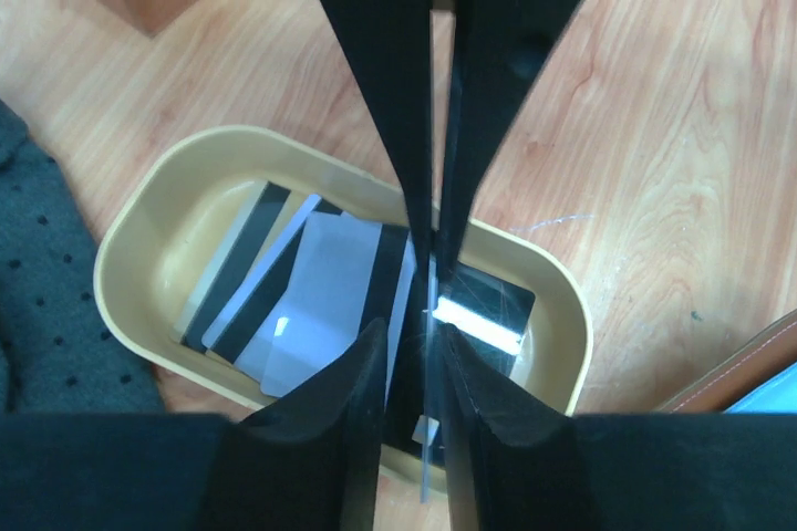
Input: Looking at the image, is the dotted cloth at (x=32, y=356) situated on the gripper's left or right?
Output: Left
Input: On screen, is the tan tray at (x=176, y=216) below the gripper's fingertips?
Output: No
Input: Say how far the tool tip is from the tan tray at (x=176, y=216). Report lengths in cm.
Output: 14.1cm
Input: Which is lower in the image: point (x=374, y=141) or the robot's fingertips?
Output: The robot's fingertips
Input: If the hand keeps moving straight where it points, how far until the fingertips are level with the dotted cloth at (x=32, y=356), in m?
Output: 0.017m
